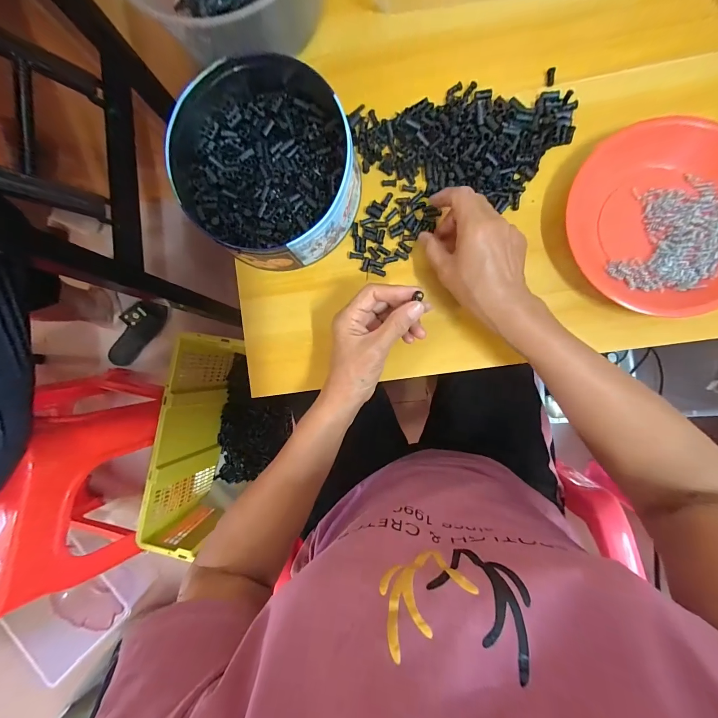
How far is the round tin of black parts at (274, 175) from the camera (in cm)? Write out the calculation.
Endpoints: (263, 54), (263, 269)
True size ~ 22.7 cm
Size in the image = 269 - 54 = 215 px
Focal length ~ 320 px
Depth = focal length * true size / size in the image = 320 * 22.7 / 215 = 33.8 cm
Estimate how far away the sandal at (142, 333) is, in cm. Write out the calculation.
Endpoints: (162, 303), (110, 361)
True size ~ 23.2 cm
Size in the image = sqrt((162 - 110)**2 + (361 - 303)**2) = 78 px
Depth = focal length * true size / size in the image = 320 * 23.2 / 78 = 95.2 cm
